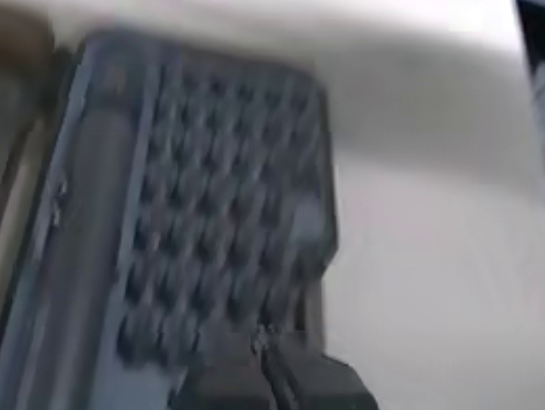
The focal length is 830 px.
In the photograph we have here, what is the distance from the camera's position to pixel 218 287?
0.654 ft

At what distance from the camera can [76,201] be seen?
0.202 meters

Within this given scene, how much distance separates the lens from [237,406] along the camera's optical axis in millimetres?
72

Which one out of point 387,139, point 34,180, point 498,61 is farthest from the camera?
point 498,61

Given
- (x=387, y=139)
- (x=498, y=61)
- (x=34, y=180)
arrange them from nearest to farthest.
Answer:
(x=34, y=180) → (x=387, y=139) → (x=498, y=61)

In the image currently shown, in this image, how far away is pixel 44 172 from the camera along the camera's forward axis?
20.7 centimetres

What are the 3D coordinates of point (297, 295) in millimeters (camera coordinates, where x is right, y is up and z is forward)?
(6, -23, 208)

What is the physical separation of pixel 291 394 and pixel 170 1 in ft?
0.816

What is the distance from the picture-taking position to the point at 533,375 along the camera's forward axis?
0.229 metres

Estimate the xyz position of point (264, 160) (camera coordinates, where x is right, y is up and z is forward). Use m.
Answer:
(-0.003, 0.012, 0.238)

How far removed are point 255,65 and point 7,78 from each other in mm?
78

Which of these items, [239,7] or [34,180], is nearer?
[34,180]

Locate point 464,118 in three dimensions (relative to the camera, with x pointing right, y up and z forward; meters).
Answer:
(0.068, 0.030, 0.308)

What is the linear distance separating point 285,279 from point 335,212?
34mm

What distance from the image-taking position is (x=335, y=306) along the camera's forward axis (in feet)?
0.731

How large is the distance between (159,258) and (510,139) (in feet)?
0.523

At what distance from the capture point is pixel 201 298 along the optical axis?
196mm

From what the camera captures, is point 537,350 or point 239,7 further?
point 239,7

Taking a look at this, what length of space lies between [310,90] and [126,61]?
5.9 cm

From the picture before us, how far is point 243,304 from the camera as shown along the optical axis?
7.80 inches

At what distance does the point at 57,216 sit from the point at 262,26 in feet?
0.462

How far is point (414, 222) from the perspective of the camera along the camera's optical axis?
0.846 ft

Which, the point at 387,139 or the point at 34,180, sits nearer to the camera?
the point at 34,180
